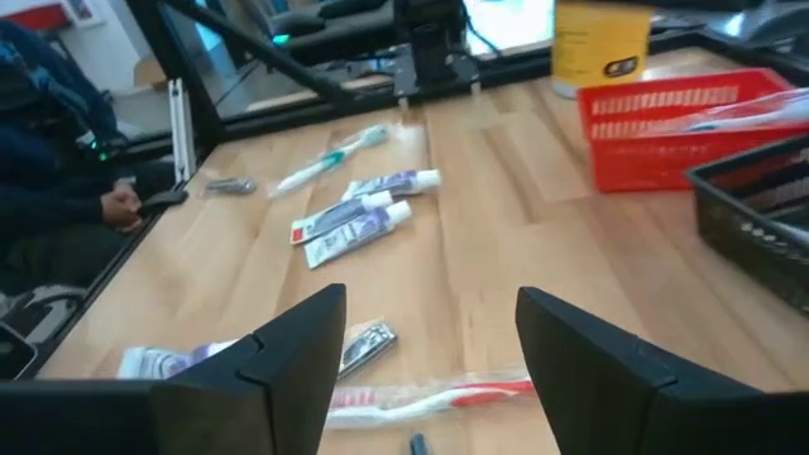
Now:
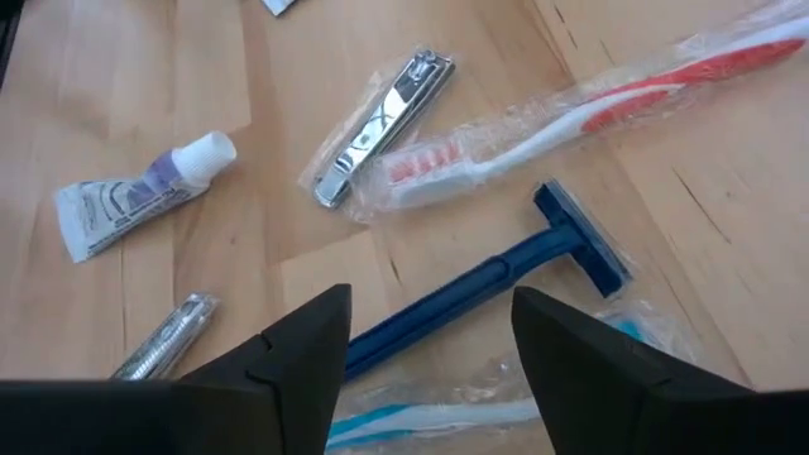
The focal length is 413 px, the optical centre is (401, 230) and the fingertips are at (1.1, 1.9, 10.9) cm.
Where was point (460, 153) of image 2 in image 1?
[375, 399]
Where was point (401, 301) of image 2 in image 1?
out of view
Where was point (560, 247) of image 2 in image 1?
out of view
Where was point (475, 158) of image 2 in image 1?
[382, 406]
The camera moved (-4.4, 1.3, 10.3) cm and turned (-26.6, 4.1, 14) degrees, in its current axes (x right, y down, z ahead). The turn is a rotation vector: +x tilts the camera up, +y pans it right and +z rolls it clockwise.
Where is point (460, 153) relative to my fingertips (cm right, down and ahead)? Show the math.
In image 1: (375, 399)
Lens distortion: small
With the camera's turn undone = (375, 399) rotated by (26.6, -4.1, -14) degrees = (364, 205)
Disparity in x = 364 − 460 = -96 px
Pixels from centre = 364 − 401 = -37 px
Depth = (focal length × move right − pixels from centre × move ahead) / disparity = (413 × (-4.4) − (-37) × 10.3) / (-96) = (-1817.2 − (-381.1)) / (-96) = -1436.1 / (-96) = 15.0 cm
Right of the camera = (x − centre x) × depth / focal length = (460 − 401) × 15.0 / 413 = 2.1 cm
Down from the camera = (y − centre y) × depth / focal length = (153 − 230) × 15.0 / 413 = -2.8 cm
From the fingertips = (right, down, depth) − fingertips = (2.1, -2.8, 15.0) − (1.1, 1.9, 10.9) = (1.0, -4.7, 4.1) cm
Between the fingers? no
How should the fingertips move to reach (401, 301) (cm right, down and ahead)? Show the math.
In image 1: out of view, so can't triangulate
Depth ≈ 14.4 cm
Right of the camera = (x − centre x) × depth / focal length = (401 − 401) × 14.4 / 413 = 0.0 cm
Down from the camera = (y − centre y) × depth / focal length = (301 − 230) × 14.4 / 413 = 2.5 cm
From the fingertips = (right, down, depth) − fingertips = (0.0, 2.5, 14.4) − (1.1, 1.9, 10.9) = (-1.1, 0.6, 3.5) cm
Between the fingers? no
